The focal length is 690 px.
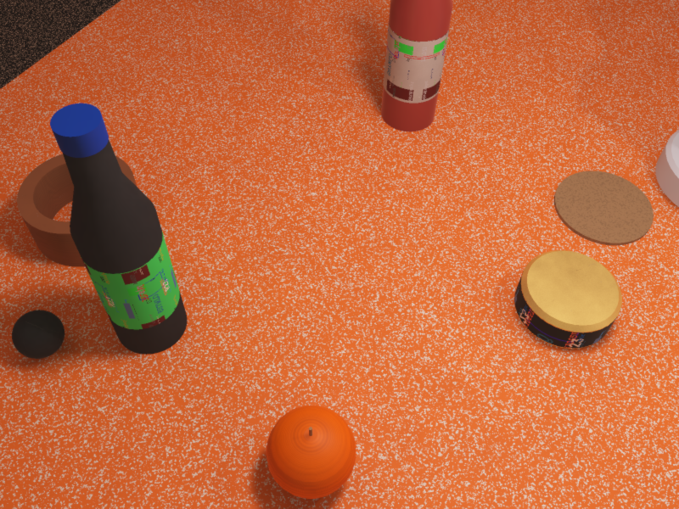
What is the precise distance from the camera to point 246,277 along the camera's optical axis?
62.7 centimetres

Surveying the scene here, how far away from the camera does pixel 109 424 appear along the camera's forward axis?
0.538m

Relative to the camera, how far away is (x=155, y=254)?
19.55 inches

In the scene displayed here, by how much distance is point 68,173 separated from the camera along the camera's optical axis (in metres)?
0.654

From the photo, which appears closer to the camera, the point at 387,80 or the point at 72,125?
the point at 72,125

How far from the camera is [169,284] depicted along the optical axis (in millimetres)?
533

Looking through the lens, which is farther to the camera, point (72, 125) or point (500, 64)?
point (500, 64)

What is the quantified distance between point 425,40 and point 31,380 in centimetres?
46.4

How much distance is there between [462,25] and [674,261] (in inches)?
16.00

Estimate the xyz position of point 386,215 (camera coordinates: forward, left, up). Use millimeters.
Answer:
(675, -46, 38)

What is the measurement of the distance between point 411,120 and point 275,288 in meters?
0.249

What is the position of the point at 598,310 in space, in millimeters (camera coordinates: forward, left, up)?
(570, -215, -46)

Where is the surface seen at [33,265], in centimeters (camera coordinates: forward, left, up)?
(63.1, 28.1, -1.0)

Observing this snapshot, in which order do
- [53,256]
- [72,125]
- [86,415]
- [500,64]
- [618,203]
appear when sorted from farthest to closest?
[500,64]
[618,203]
[53,256]
[86,415]
[72,125]

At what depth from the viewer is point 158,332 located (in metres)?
0.557

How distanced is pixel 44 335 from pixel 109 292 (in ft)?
0.283

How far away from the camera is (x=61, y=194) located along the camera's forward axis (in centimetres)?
66.4

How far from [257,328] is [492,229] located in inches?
9.75

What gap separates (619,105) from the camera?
0.783 m

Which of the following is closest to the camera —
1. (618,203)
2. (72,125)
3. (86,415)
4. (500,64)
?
(72,125)

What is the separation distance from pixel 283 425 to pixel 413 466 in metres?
0.111

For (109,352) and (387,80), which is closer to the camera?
(109,352)

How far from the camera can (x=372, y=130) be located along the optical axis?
750 mm
